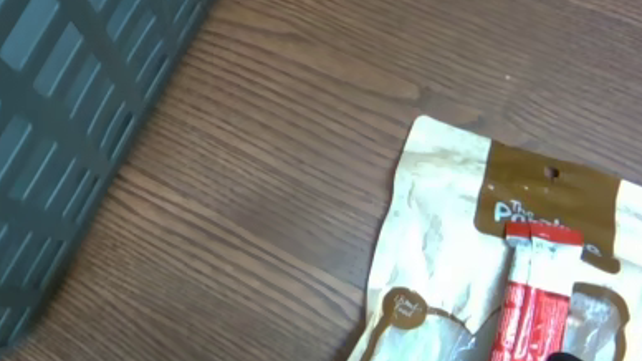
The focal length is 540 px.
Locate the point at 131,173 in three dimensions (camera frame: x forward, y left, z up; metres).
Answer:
(0.309, 0.113, 0.005)

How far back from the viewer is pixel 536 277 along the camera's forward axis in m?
0.265

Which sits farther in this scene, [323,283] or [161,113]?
[161,113]

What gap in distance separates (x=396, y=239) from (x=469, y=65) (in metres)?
0.114

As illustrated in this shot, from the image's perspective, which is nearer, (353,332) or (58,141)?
(58,141)

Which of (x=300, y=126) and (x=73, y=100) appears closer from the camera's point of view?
(x=73, y=100)

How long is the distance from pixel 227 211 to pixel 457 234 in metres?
0.126

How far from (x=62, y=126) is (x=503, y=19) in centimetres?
26.4

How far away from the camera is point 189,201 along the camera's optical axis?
306 mm

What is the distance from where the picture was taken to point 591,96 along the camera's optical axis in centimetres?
33.0

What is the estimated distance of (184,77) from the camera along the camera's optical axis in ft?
1.065

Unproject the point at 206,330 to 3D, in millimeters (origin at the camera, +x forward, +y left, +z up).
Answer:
(289, 64, -83)

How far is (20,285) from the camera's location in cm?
22.2

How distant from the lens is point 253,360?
11.26 inches

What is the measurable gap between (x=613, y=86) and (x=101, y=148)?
284 mm

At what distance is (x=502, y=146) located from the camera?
1.048 feet

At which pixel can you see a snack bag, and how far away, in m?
(522, 328), 0.258 m

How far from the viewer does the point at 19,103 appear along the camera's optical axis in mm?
160
